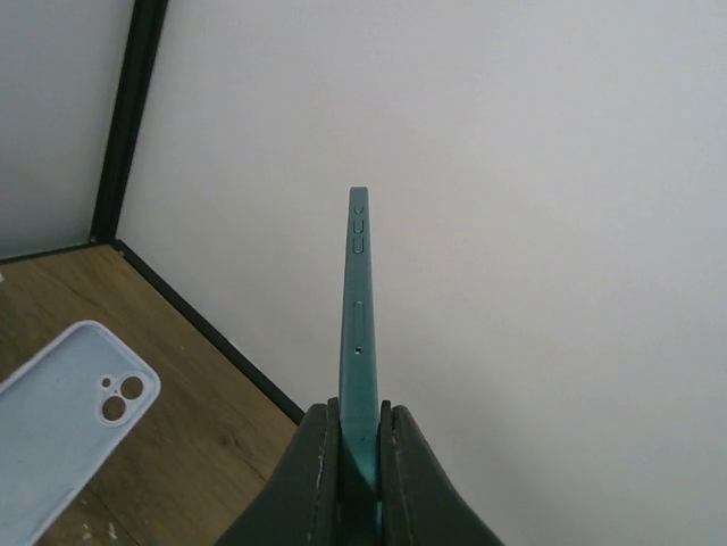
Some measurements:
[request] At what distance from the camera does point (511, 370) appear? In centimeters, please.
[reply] Roughly 47.5 centimeters
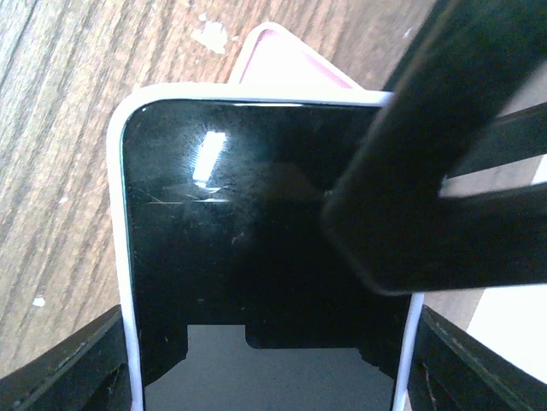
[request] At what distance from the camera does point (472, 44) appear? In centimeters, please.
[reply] Roughly 3.3 centimeters
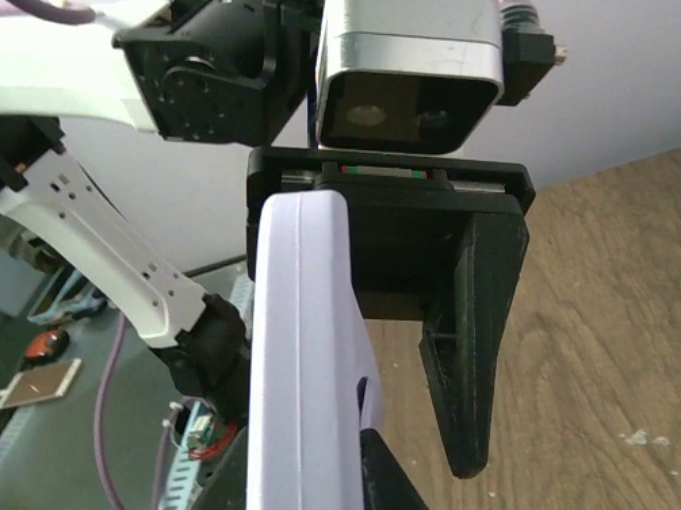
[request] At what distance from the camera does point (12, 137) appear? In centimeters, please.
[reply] Roughly 38.4 centimeters
